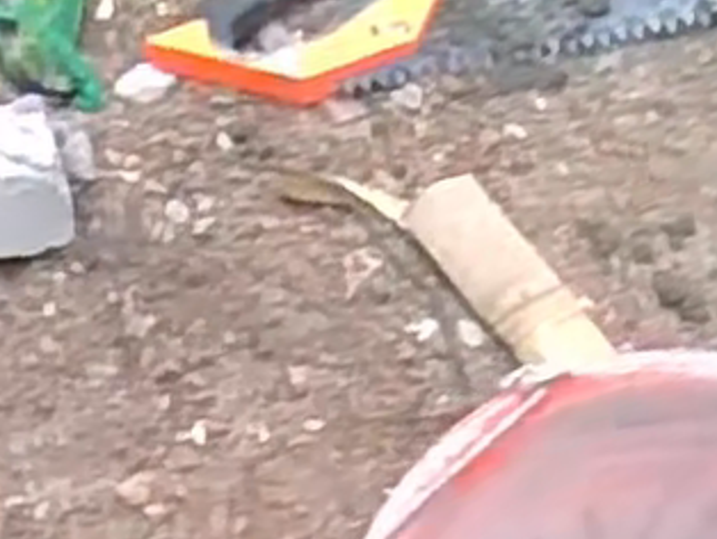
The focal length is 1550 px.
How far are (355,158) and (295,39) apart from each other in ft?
0.303

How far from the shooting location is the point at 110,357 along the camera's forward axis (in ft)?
2.543

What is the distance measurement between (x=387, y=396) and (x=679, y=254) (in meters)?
0.165

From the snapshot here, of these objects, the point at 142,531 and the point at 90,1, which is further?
the point at 90,1

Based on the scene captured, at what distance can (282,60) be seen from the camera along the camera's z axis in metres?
0.847

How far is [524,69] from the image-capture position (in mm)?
847

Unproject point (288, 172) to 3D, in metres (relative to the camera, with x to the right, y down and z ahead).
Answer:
(-0.036, -0.051, 0.819)

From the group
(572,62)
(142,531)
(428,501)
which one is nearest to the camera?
(428,501)

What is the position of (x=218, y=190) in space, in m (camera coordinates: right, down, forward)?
(-0.073, -0.041, 0.818)

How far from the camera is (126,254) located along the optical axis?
2.626 feet

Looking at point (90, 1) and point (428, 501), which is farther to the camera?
point (90, 1)

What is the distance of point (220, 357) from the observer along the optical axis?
769mm

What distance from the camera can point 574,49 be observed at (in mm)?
852

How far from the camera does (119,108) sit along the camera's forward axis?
2.803 feet

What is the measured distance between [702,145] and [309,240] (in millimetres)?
212

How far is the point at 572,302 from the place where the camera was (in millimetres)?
748

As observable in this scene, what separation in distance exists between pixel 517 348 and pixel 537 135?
0.439 ft

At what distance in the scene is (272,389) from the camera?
29.81 inches

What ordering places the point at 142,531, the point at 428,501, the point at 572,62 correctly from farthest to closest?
1. the point at 572,62
2. the point at 142,531
3. the point at 428,501

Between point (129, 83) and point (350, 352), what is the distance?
21.4cm

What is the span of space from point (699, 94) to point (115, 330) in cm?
33.3

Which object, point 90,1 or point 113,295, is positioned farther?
point 90,1

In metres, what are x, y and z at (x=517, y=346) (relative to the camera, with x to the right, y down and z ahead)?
(0.077, 0.037, 0.747)
